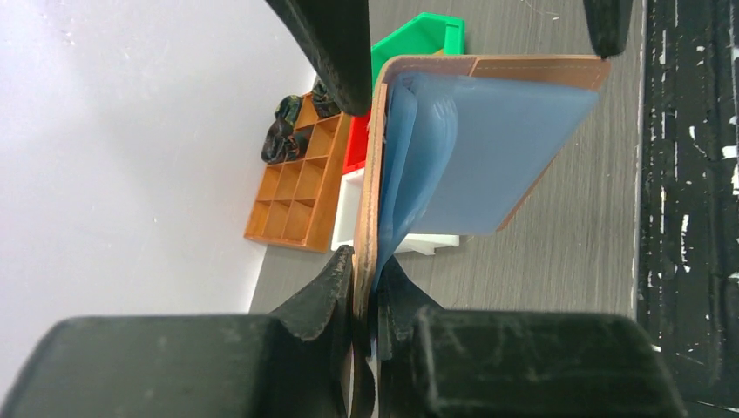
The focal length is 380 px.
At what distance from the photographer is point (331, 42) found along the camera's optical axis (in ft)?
0.42

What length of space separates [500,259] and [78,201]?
0.69m

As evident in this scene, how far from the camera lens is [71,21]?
2.137ft

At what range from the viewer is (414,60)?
0.372 feet

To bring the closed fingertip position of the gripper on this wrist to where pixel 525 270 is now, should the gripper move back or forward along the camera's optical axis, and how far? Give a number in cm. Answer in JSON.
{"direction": "forward", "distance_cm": 25.9}

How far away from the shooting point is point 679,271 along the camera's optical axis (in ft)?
1.02

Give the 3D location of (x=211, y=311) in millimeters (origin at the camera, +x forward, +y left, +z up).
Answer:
(787, 331, -210)

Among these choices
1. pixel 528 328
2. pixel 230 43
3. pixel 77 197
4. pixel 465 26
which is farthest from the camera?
pixel 230 43

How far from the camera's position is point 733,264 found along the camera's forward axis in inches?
11.43

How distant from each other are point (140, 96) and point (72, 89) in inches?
4.11

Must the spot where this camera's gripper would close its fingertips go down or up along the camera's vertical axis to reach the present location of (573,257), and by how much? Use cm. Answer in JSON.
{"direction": "down", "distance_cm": 2.8}

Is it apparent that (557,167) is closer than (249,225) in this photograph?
Yes

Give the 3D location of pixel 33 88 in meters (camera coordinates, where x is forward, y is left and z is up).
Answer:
(0.614, 0.553, 0.203)

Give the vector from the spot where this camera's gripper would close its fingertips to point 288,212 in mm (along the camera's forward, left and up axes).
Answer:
(621, 163, 17)

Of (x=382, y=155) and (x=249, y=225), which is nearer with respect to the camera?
(x=382, y=155)

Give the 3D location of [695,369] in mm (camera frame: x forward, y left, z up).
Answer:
(287, -251, -122)

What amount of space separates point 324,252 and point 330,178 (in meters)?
0.14

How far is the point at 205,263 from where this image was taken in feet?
2.57

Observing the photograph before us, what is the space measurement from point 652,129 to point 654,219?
9.3 centimetres

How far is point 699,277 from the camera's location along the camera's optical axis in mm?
302

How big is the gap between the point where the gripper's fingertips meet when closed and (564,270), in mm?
307

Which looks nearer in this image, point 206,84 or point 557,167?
point 557,167

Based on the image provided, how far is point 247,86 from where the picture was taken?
0.86m

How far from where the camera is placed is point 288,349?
0.04 metres

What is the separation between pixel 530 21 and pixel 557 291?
37.1cm

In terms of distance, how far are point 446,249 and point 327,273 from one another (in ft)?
1.30

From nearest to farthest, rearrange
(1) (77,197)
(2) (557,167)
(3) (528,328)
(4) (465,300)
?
(3) (528,328)
(2) (557,167)
(4) (465,300)
(1) (77,197)
